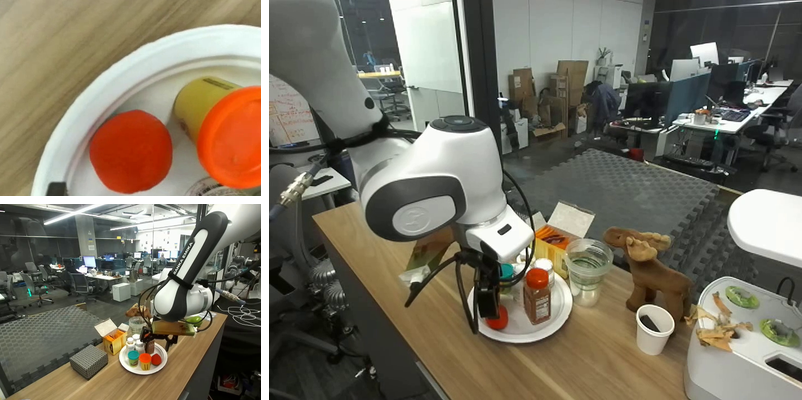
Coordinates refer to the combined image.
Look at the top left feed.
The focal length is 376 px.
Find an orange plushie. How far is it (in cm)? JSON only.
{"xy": [131, 152], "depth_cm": 19.9}
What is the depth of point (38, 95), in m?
0.212
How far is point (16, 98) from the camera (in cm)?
21.1
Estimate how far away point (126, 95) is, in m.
0.202
